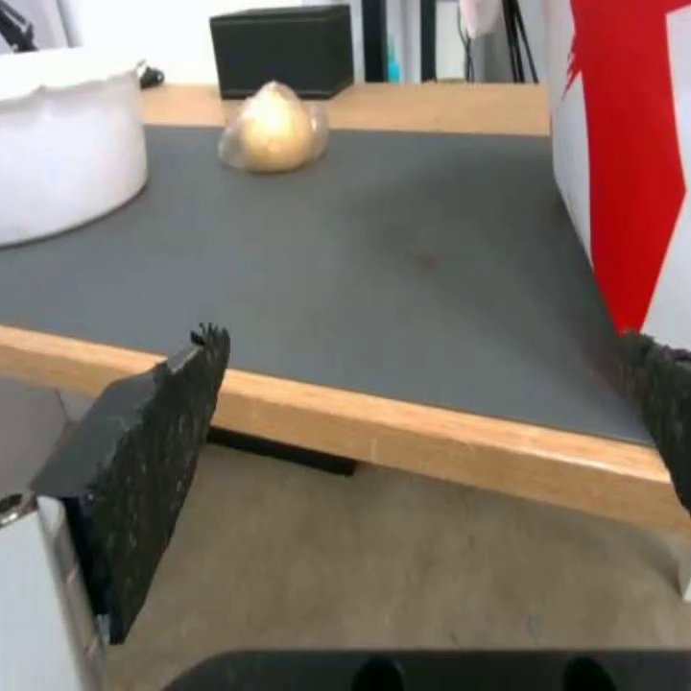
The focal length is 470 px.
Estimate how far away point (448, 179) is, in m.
0.470
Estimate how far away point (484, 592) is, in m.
1.017
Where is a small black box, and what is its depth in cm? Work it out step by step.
Position in the image: (297, 46)
Edges: (215, 57), (352, 50)
Apparent size = sqrt((352 - 215)**2 + (57 - 50)**2) = 137 px
Real size ~ 22.6 cm
Depth = focal length * real size / apparent size = 470 * 22.6 / 137 = 77.5 cm
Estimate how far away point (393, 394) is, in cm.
25.6
